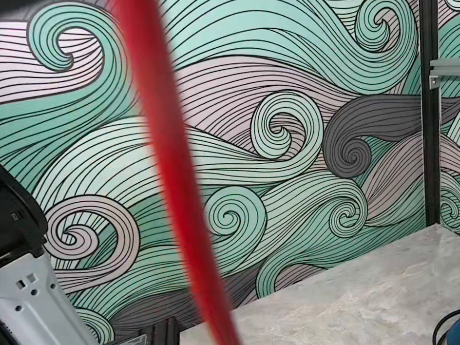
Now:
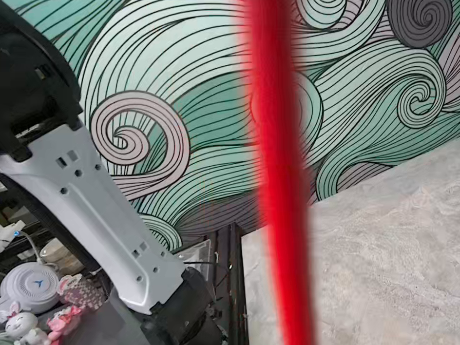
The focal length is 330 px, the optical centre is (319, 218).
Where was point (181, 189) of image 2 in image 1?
[123, 284]
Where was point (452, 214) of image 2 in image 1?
[371, 318]
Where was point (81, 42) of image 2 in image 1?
[50, 152]
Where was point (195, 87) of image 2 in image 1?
[152, 196]
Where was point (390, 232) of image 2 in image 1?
[320, 333]
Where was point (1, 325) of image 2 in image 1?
out of view
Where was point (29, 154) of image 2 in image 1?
moved
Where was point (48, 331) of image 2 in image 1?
out of view
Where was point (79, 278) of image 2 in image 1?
out of view
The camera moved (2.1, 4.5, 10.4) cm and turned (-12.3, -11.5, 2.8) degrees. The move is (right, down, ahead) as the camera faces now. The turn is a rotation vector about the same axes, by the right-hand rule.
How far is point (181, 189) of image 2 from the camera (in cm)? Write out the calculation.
Match in image 1: (123, 284)
Lens distortion: small
Without the rotation = (123, 284) rotated by (12.3, 11.5, -2.8) degrees = (208, 216)
Disparity in x = 208 - 181 = 27 px
Pixels from centre = 208 - 319 = -111 px
Depth = (focal length × move right - pixels from centre × move ahead) / disparity = (330 × 2.1 - (-111) × 10.4) / 27 = (693 - (-1154.4)) / 27 = 1847.4 / 27 = 68.4 cm
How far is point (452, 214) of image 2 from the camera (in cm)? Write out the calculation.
Match in image 1: (371, 318)
Lens distortion: small, but non-square pixels can throw off triangulation
Depth by eye ≈ 55.0 cm
